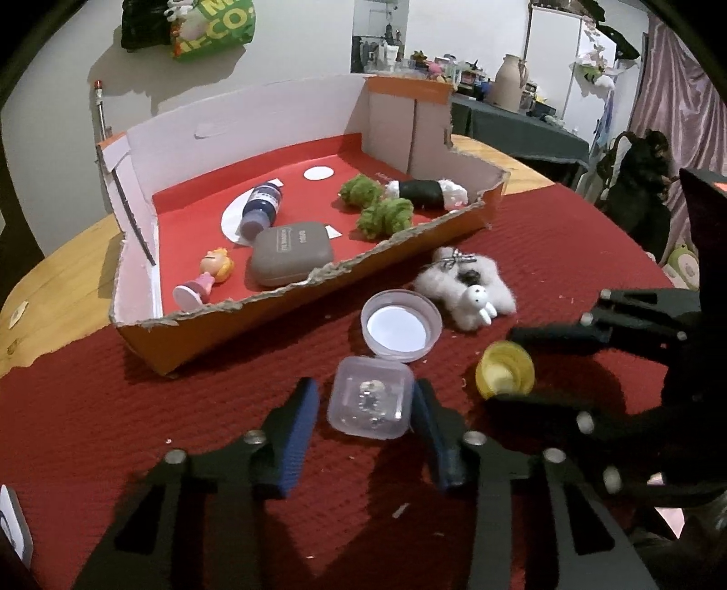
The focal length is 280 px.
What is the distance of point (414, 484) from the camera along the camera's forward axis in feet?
0.329

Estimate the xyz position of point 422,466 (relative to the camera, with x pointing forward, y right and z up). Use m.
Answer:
(0.105, 0.025, -0.065)

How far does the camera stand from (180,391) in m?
0.118

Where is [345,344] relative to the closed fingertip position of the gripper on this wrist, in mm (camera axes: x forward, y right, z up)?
(13, -10, 20)

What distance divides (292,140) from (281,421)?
11.63 inches

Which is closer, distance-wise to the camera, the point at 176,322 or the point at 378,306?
the point at 176,322

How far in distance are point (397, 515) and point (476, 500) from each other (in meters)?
0.054

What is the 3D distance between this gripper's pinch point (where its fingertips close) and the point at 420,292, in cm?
6.5

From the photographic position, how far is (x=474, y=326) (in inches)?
5.75

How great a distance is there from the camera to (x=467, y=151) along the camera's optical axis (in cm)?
40.0

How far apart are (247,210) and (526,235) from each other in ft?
0.795

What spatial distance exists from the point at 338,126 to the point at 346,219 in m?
0.163

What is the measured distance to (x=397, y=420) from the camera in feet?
0.345

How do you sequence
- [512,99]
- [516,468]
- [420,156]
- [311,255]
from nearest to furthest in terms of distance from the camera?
[516,468]
[311,255]
[420,156]
[512,99]

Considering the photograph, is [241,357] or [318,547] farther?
[241,357]

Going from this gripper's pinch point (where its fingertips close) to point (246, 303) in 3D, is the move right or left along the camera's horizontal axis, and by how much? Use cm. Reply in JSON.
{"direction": "left", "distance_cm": 4.6}

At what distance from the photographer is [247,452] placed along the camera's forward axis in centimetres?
6.9

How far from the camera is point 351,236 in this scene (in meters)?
0.196

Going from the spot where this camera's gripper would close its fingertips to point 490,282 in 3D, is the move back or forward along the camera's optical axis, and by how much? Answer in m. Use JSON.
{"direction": "forward", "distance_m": 0.030}

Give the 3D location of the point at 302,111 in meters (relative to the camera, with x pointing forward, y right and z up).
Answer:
(0.243, -0.069, 0.225)

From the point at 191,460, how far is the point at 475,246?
8.66 inches

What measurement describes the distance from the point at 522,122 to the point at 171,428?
126.4cm

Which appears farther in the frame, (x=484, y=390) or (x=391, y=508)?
(x=484, y=390)

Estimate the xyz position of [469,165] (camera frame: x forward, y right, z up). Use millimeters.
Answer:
(213, 95, 135)

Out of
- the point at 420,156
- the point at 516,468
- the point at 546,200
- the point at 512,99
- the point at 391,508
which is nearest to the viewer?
the point at 516,468

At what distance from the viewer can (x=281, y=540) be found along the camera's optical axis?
0.082m

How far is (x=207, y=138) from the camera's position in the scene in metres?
0.205
